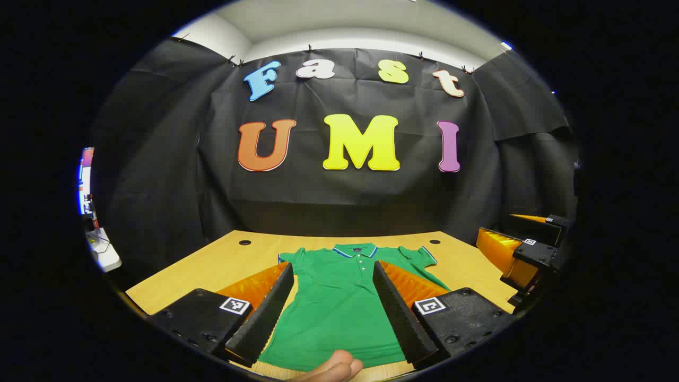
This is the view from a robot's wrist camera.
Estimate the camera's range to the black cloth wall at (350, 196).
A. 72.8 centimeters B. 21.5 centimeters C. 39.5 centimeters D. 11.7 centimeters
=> A.
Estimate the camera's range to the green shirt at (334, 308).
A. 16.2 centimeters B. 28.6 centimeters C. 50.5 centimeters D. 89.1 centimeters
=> B.
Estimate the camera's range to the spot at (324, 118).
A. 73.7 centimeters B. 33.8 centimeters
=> A.
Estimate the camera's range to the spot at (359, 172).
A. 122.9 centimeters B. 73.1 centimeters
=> B.
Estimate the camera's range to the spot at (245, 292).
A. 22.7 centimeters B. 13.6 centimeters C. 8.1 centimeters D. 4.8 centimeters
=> C.
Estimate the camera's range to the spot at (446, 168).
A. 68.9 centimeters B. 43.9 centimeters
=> A.
